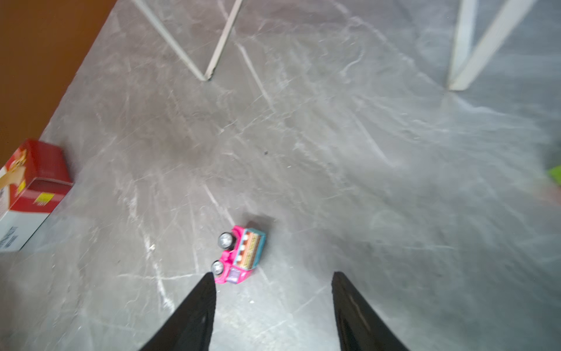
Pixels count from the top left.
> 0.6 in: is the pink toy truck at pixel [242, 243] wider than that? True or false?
True
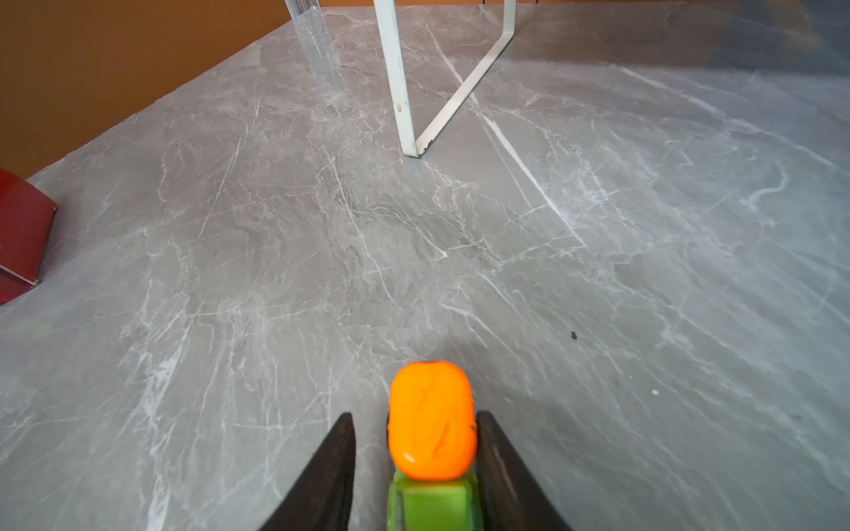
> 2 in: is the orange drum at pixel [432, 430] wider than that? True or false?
False
